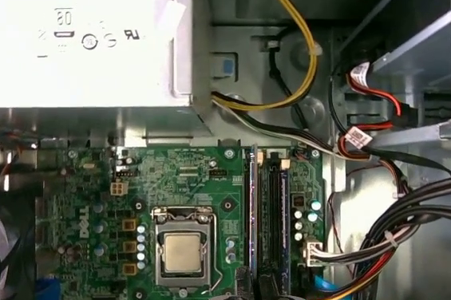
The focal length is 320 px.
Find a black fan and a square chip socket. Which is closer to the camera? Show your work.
Black fan: at (8, 278), depth ≈ 20.2 cm
Square chip socket: at (185, 232), depth ≈ 26.2 cm
Depths: 20.2 < 26.2
Closer: black fan
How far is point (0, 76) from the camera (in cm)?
12.7
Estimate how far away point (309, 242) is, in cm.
24.4
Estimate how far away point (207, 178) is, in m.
0.27
